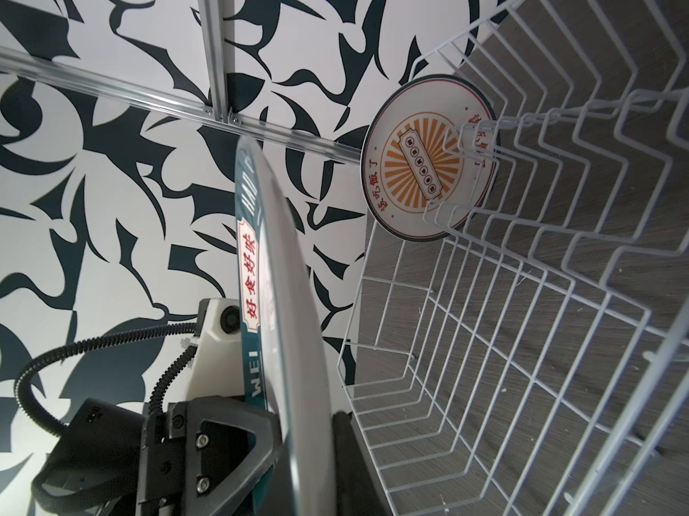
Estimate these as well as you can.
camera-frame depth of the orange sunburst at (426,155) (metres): 0.35
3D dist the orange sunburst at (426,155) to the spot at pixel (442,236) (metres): 0.10
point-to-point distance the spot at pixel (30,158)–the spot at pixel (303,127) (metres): 0.60
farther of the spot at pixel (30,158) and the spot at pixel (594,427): spot at pixel (30,158)
